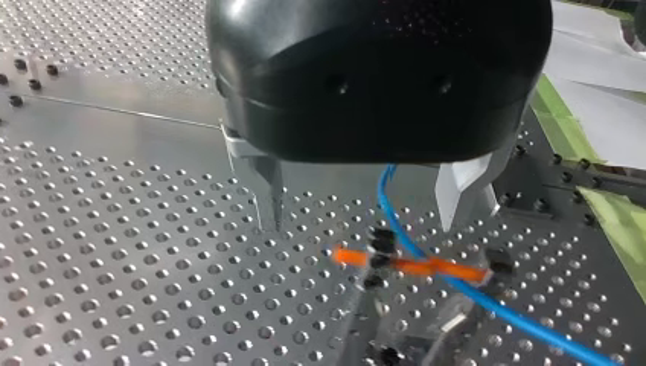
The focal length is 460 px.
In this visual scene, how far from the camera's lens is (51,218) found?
0.999 feet

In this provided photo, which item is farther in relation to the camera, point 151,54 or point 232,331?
point 151,54

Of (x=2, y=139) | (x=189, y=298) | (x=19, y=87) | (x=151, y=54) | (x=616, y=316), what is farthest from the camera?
(x=151, y=54)

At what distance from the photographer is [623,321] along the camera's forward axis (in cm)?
31.8

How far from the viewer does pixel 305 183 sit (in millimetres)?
375

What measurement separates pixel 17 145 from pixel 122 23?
0.827 ft

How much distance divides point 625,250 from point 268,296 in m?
0.29

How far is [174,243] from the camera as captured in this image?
30.6 centimetres

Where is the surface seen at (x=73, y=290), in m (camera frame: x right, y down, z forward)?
(-0.147, 0.054, 0.268)

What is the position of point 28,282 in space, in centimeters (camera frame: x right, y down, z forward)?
(-17.2, 4.9, 26.6)

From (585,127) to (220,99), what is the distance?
0.41 metres

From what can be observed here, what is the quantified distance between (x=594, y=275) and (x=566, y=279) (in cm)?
2.9

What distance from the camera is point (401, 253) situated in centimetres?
33.2

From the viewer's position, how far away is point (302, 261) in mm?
312

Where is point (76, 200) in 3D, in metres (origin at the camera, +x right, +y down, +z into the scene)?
(-0.173, 0.002, 0.321)

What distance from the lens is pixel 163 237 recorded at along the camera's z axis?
0.31 m

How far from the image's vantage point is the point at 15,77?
42.3cm

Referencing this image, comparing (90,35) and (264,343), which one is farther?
(90,35)

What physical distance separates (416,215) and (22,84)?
1.206ft

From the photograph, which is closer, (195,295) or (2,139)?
(195,295)

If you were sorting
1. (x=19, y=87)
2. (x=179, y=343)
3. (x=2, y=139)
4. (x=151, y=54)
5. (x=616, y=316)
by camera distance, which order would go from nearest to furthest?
1. (x=179, y=343)
2. (x=616, y=316)
3. (x=2, y=139)
4. (x=19, y=87)
5. (x=151, y=54)

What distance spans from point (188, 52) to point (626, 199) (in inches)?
18.48

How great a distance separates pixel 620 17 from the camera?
38.05 inches
